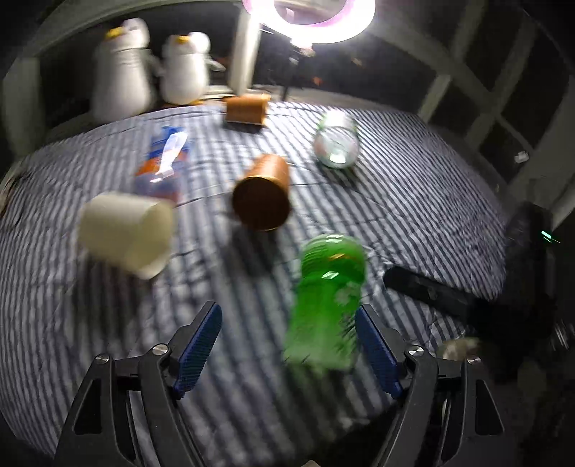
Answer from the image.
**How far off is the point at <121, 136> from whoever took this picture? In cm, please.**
About 31.7 cm from the camera.

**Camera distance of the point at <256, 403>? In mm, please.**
157 mm or so.

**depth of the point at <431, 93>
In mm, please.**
719 mm from the camera.

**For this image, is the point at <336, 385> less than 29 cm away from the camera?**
yes

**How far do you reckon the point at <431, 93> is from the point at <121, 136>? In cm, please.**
122.3 cm

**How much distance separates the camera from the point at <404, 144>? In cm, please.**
Around 53.8 cm.

